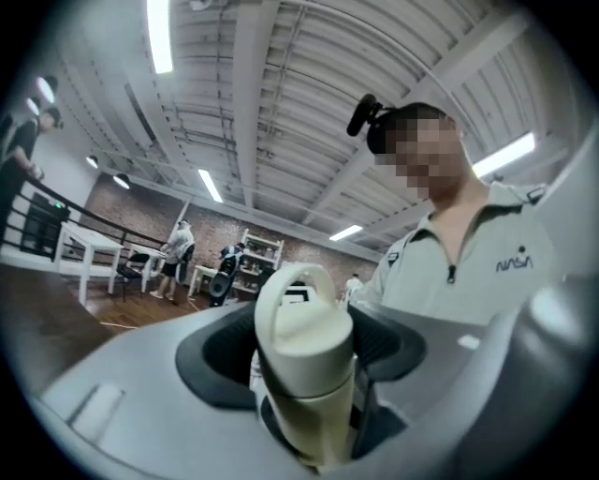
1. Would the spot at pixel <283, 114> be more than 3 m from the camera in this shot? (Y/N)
N
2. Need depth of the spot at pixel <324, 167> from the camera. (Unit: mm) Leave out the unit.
2188
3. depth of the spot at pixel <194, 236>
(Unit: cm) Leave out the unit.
335.6
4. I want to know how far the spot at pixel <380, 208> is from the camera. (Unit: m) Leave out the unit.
2.831
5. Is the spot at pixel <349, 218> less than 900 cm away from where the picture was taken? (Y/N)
Y
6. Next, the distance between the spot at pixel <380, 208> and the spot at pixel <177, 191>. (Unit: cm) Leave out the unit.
552.5
